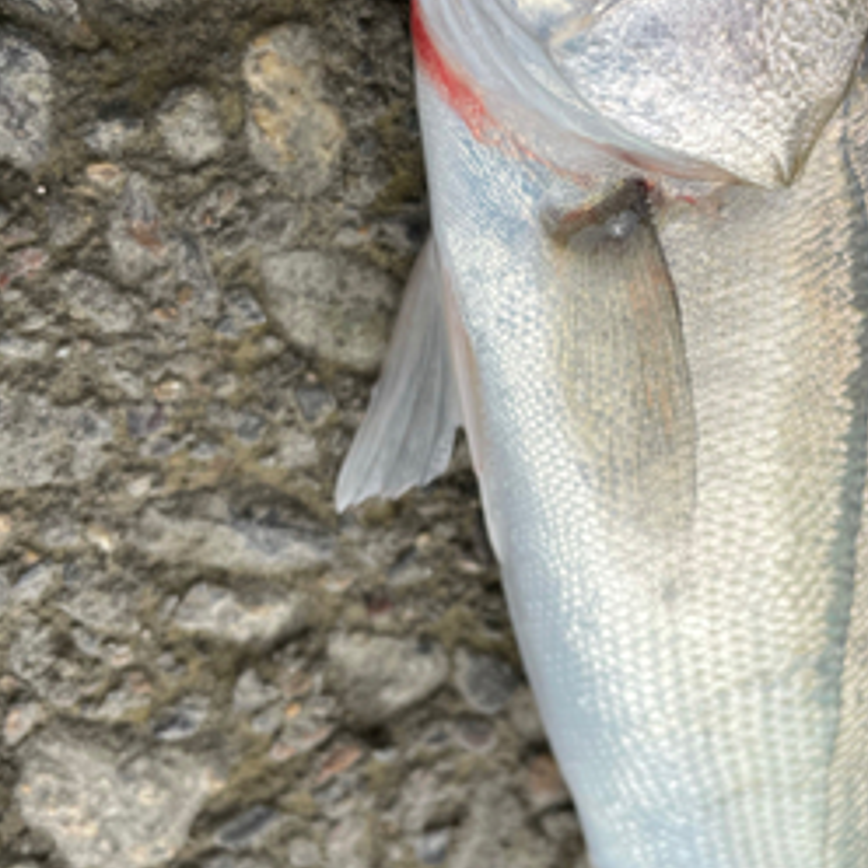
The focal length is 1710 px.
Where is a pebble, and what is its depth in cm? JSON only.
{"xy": [110, 806], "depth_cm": 24.2}
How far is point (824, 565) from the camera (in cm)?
22.0
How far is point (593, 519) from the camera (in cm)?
22.0
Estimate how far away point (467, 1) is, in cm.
20.2
